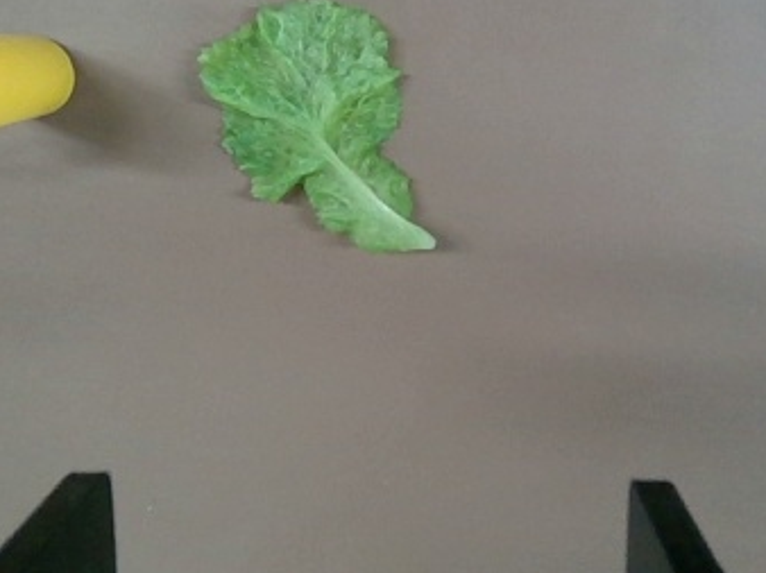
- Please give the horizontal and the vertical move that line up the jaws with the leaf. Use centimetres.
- Jog 6.4 cm left and 7.7 cm up.
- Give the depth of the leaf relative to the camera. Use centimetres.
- Roughly 51.5 cm from the viewpoint.
